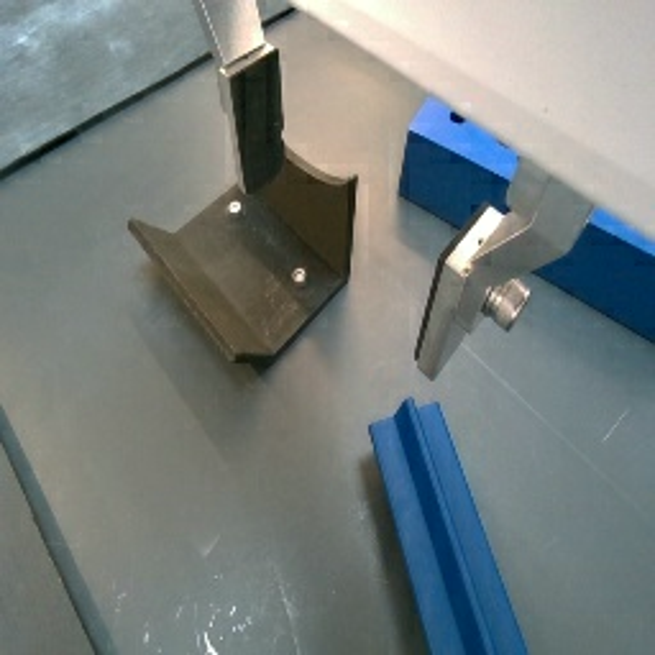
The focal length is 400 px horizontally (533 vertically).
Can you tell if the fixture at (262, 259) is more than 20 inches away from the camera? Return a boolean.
false
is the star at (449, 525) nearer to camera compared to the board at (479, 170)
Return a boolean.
true
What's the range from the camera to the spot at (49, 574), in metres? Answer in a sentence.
Seen from the camera, the spot at (49, 574) lies at a depth of 0.204 metres.
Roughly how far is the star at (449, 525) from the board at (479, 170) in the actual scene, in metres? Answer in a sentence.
Between the star at (449, 525) and the board at (479, 170), the distance is 0.195 metres.
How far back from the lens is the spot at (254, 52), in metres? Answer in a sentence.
In this image, the depth of the spot at (254, 52) is roughly 0.136 metres.
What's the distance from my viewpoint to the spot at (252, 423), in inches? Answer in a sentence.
The spot at (252, 423) lies at roughly 10.0 inches from the camera.
